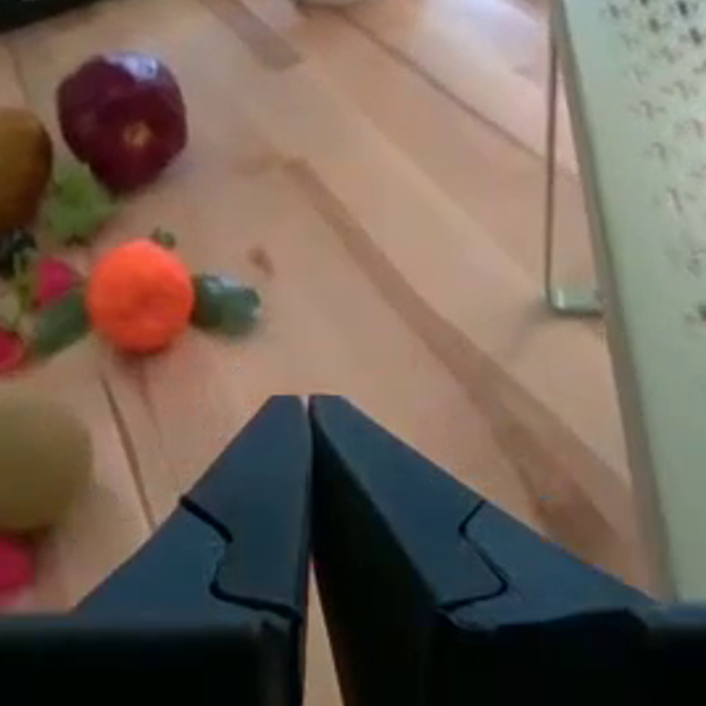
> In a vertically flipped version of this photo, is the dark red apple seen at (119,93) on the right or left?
left
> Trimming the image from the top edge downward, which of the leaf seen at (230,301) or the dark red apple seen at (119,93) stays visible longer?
the leaf
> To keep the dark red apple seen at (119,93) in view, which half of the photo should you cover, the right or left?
right
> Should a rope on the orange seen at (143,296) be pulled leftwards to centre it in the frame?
no
